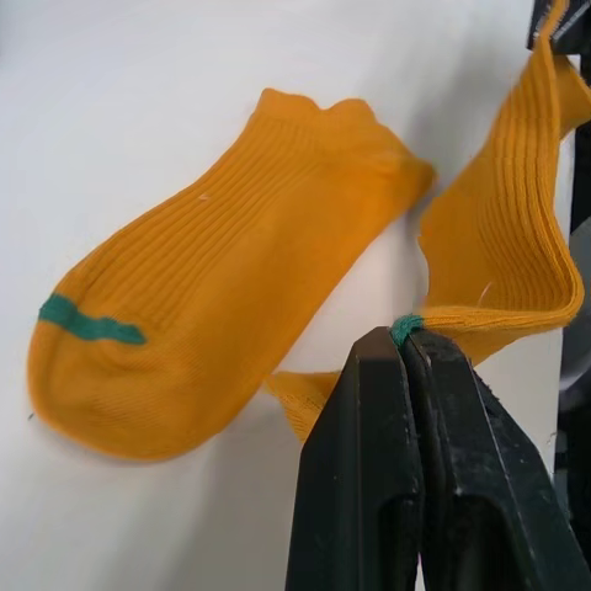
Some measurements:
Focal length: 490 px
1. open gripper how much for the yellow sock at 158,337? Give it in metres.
0.075 metres.
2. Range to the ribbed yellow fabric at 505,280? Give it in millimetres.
143 millimetres.
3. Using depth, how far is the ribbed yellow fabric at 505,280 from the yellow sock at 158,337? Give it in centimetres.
11.0 centimetres.
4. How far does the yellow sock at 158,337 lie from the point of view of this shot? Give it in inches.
6.2 inches.
